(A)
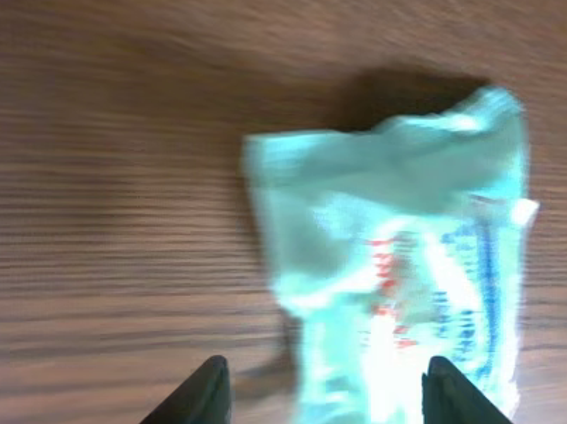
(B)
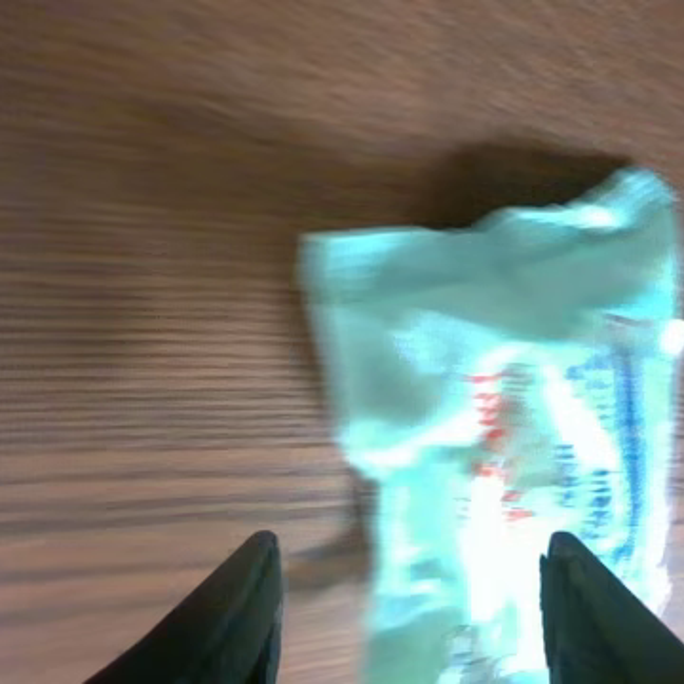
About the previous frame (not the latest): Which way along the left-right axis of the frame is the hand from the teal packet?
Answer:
Left
